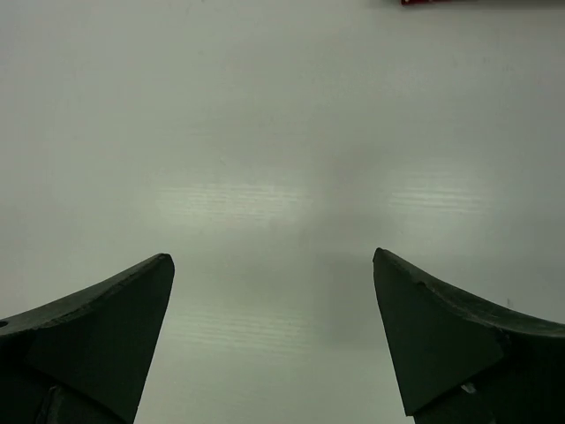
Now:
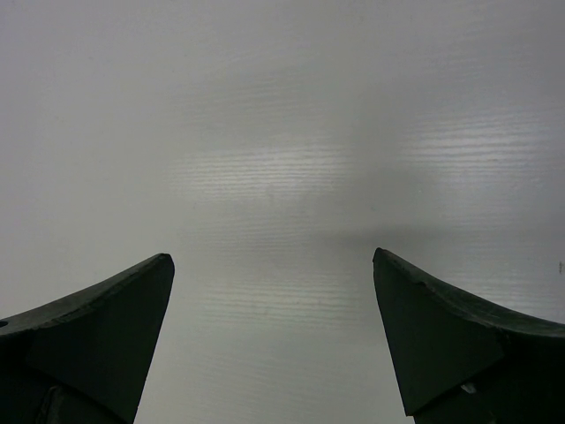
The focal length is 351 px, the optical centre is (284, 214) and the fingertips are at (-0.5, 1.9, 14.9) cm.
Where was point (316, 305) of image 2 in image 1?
[306, 326]
